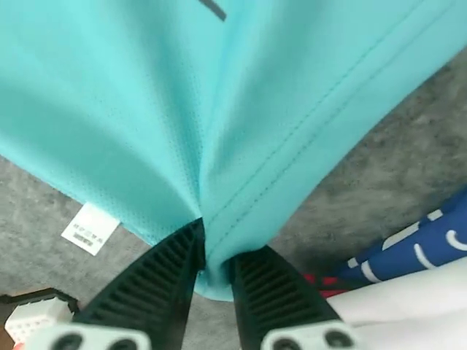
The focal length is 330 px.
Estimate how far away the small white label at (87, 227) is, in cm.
18.6
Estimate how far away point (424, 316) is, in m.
0.127
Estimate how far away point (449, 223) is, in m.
0.135
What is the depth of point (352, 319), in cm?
13.9
